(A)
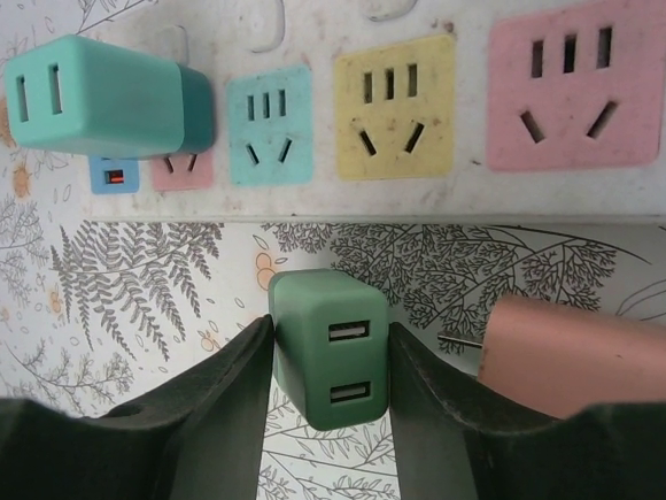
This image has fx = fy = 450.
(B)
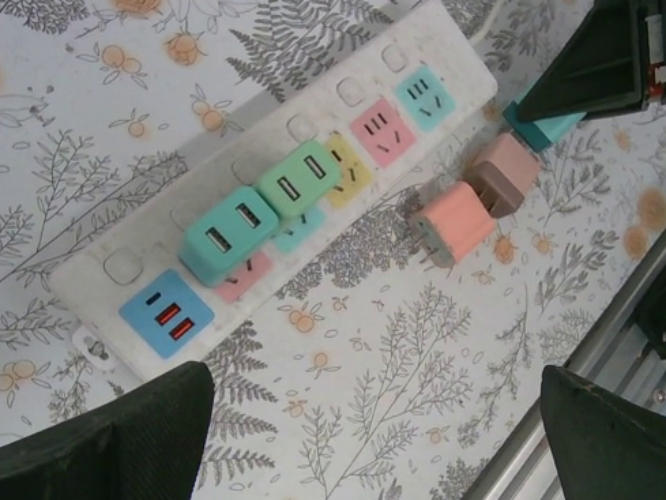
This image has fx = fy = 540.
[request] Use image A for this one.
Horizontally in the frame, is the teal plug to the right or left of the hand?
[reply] left
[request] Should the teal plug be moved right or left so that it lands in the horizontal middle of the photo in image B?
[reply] right
